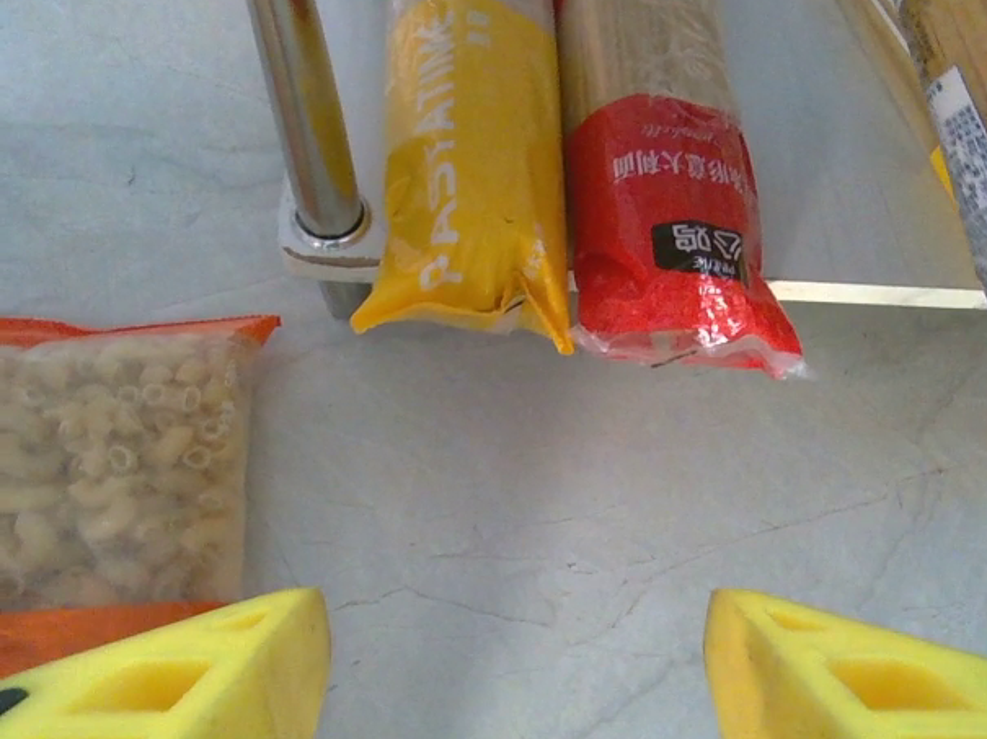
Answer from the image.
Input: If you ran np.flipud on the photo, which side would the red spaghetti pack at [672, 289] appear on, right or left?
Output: Right
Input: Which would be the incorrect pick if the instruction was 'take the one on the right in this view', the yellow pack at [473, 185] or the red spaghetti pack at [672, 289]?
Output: The yellow pack
